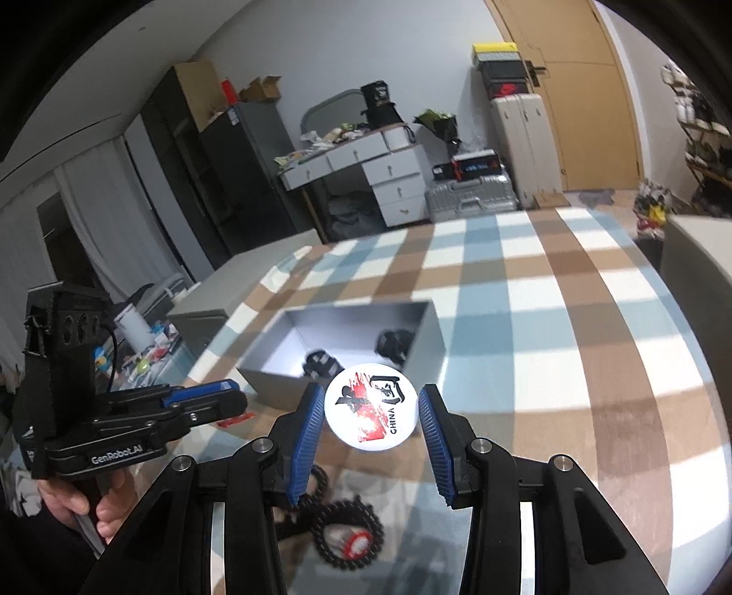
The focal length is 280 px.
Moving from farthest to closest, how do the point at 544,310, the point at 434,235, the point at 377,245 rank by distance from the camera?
1. the point at 377,245
2. the point at 434,235
3. the point at 544,310

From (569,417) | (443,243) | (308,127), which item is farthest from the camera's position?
(308,127)

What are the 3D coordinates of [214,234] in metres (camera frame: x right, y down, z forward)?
(-1.565, -0.826, 2.382)

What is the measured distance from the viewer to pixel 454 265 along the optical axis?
399 millimetres

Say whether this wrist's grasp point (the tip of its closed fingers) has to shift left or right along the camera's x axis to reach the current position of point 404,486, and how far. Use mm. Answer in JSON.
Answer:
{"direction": "right", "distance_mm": 21}

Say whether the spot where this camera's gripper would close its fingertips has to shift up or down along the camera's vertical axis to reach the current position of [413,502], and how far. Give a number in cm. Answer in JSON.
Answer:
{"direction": "down", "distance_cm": 9.0}

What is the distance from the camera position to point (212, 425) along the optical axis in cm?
29.6

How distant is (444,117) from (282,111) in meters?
1.366

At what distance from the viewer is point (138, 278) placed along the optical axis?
2409 mm

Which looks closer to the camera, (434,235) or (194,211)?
(434,235)

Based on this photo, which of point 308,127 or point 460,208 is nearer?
point 460,208

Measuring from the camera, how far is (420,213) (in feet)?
5.515

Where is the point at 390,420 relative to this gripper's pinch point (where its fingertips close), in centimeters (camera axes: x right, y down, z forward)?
(0.6, 0.8, -1.4)

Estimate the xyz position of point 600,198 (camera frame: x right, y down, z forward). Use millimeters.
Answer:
(1556, -814, 1330)

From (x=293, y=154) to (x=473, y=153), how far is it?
1381mm

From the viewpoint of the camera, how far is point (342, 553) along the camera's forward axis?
0.439 feet

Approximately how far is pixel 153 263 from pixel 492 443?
3706 mm

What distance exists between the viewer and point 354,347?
1.031 feet

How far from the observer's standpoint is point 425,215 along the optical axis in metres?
1.675

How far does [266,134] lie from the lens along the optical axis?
67.82 inches

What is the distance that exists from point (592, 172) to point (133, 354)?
302.2 cm

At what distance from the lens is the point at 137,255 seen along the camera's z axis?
7.778 feet

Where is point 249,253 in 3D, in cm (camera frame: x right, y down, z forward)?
(-40.9, -21.1, 84.9)

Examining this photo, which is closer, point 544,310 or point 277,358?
point 544,310

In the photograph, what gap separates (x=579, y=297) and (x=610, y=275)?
0.230ft

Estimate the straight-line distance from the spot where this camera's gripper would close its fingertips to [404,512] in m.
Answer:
0.102

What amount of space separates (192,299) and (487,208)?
4.405 ft
